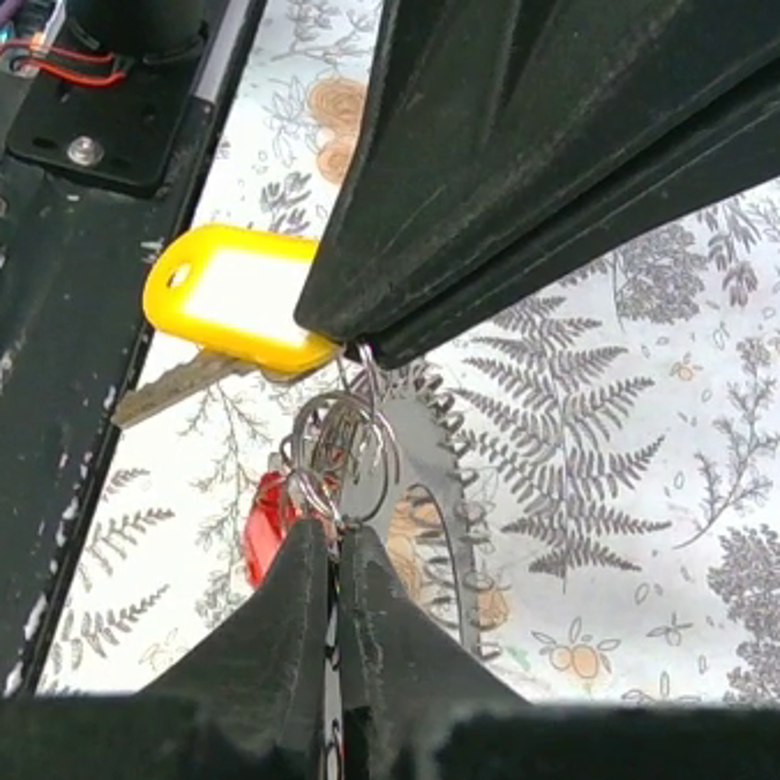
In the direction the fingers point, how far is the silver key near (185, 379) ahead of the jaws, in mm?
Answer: 26 millimetres
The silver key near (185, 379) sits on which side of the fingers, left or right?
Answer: left
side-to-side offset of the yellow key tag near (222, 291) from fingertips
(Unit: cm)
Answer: left 1.9 centimetres
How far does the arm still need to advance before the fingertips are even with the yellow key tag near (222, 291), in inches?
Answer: 1.3 inches
